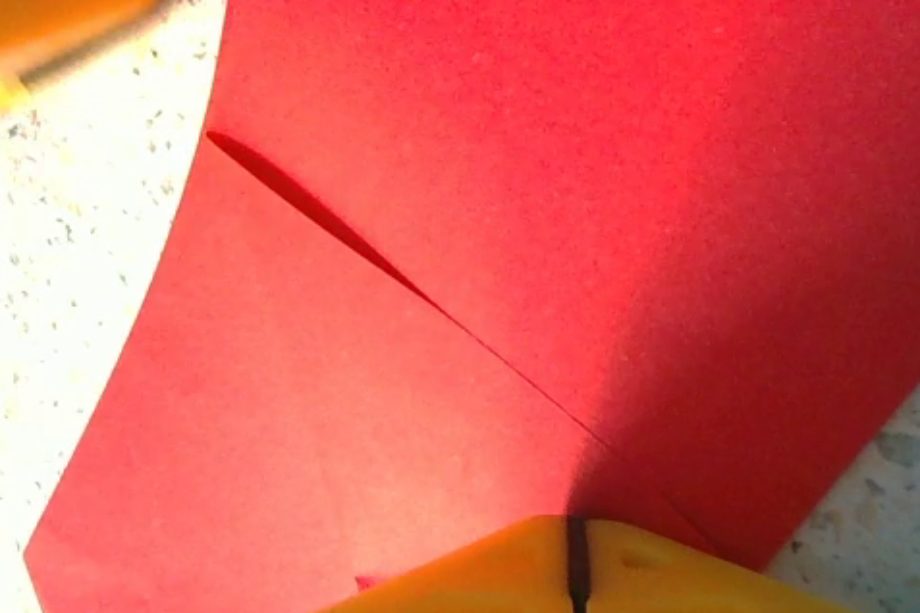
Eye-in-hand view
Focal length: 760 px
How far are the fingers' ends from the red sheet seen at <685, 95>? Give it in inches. 2in
